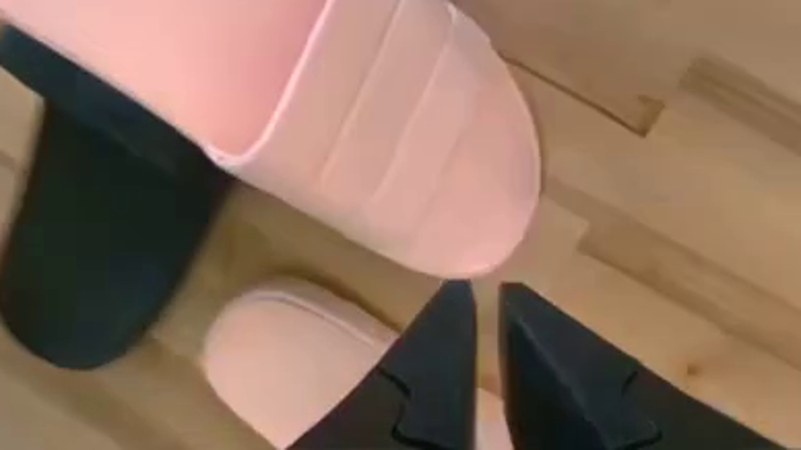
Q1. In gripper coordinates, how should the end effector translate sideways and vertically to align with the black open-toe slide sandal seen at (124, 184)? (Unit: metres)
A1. In the gripper's own frame, pointing the fingers straight at the black open-toe slide sandal seen at (124, 184) calls for a shift of 0.164 m left and 0.054 m down.

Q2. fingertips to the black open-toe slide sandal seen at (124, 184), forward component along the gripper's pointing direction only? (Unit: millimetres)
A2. It's 215 mm.

